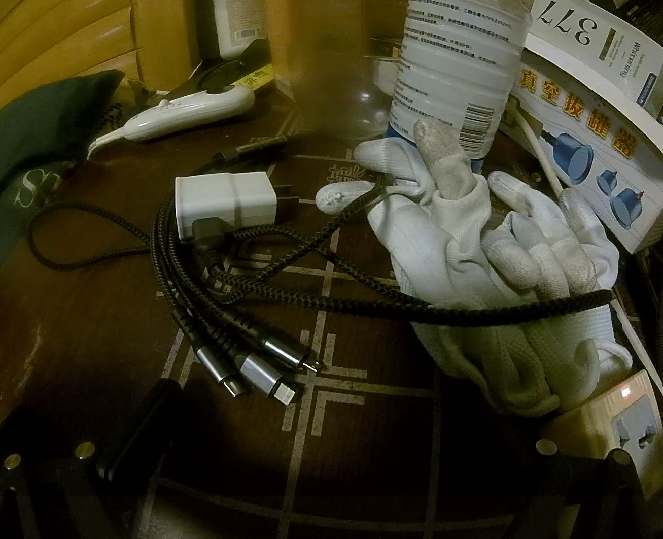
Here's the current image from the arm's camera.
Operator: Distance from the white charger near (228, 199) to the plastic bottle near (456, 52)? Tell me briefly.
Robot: From the plastic bottle near (456, 52) to the white charger near (228, 199) it is 13.8 centimeters.
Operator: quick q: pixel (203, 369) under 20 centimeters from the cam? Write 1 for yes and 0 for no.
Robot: 1
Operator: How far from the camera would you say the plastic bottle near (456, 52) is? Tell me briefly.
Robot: In this image, the depth of the plastic bottle near (456, 52) is roughly 11.8 centimeters.
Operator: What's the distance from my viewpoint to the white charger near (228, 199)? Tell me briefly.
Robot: The white charger near (228, 199) appears at a camera distance of 14.7 centimeters.
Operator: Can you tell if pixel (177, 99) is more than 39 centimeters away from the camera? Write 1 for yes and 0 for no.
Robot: 0
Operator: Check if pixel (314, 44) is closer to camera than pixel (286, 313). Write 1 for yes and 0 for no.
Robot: 0
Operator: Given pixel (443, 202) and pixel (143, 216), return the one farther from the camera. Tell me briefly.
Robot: Of pixel (443, 202) and pixel (143, 216), the one sitting further away is pixel (143, 216).
